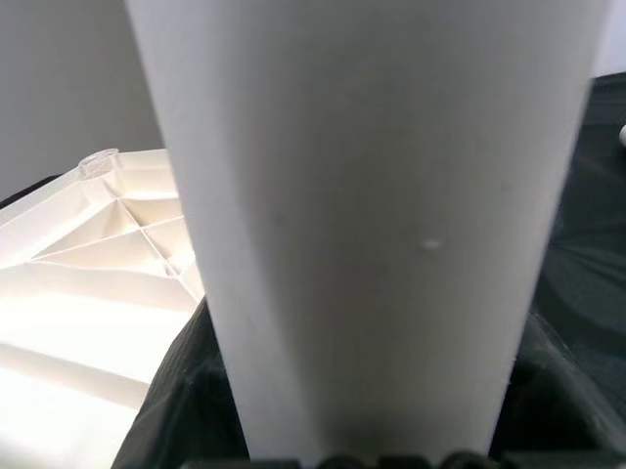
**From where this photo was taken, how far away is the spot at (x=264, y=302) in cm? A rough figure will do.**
5 centimeters

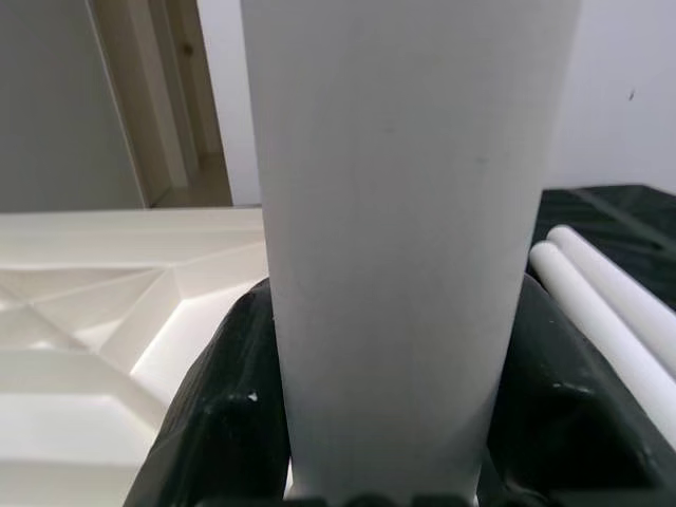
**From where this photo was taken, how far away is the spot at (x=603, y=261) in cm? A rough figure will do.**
35 centimeters

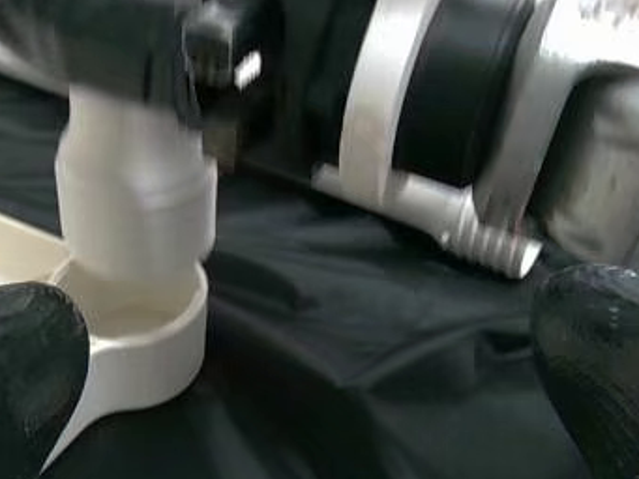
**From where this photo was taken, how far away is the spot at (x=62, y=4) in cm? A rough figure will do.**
17 centimeters

